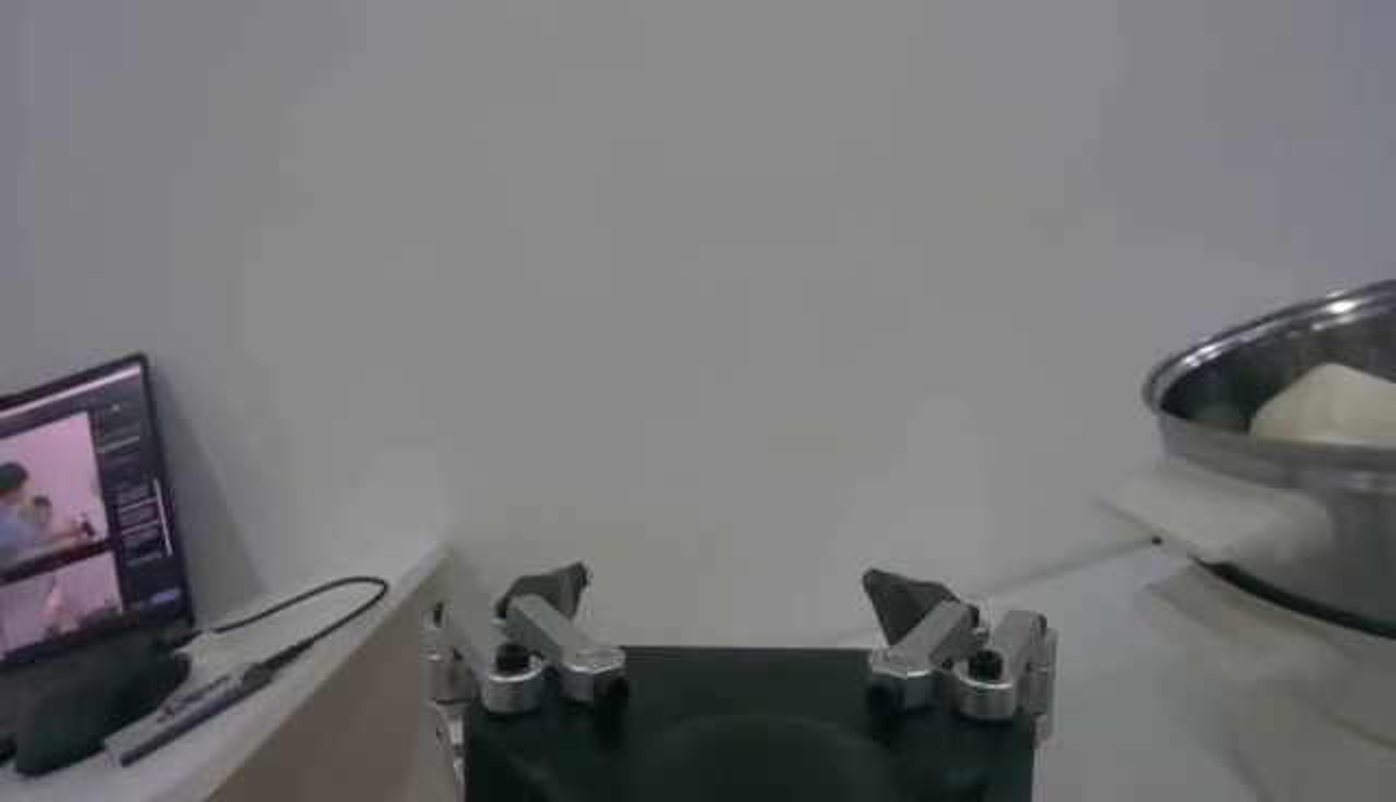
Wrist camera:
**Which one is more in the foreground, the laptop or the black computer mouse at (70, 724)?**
black computer mouse

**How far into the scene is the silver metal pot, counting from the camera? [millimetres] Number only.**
414

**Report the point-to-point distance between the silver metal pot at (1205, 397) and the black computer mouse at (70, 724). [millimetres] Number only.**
687

